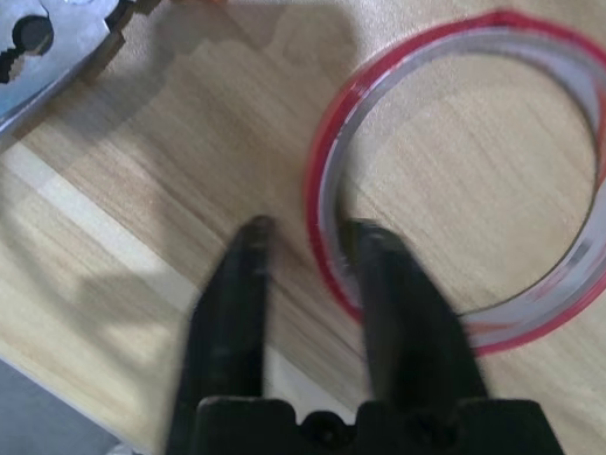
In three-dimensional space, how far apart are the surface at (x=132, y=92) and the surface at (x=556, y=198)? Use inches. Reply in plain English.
Straight-line distance, the surface at (x=132, y=92) to the surface at (x=556, y=198): 4.7 in.
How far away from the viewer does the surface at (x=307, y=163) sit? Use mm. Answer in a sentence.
From the viewpoint of this photo, the surface at (x=307, y=163) is 125 mm away.
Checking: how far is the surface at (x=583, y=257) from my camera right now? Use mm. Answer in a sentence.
The range from the camera to the surface at (x=583, y=257) is 141 mm.
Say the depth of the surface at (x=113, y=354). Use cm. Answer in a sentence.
The surface at (x=113, y=354) appears at a camera distance of 13.0 cm.
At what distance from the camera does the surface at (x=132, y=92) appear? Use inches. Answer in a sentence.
The estimated depth of the surface at (x=132, y=92) from the camera is 4.5 in.
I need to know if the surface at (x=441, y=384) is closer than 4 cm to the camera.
No
